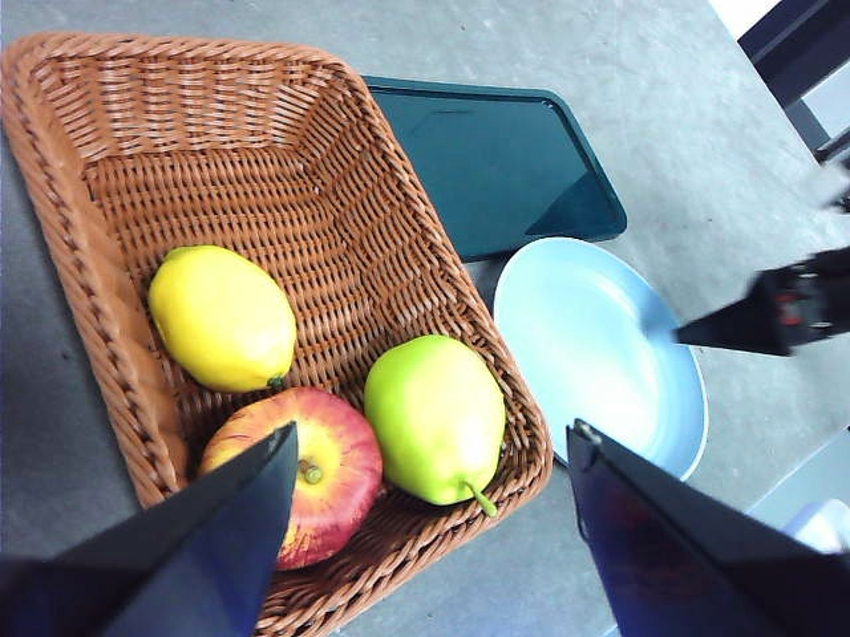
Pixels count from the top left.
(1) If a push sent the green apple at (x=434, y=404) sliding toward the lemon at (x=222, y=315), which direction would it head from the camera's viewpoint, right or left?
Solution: left
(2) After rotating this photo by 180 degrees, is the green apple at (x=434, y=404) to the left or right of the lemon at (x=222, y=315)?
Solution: left
